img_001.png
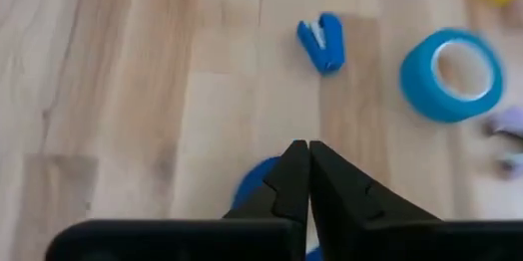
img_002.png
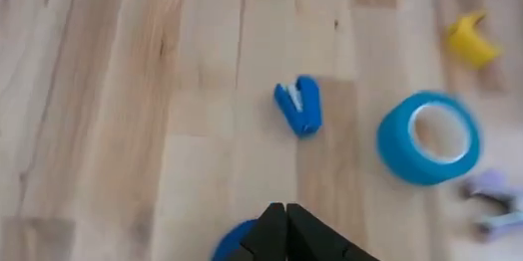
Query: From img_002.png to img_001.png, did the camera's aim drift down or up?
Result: down
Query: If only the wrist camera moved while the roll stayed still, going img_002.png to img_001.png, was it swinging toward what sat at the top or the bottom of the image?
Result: the bottom
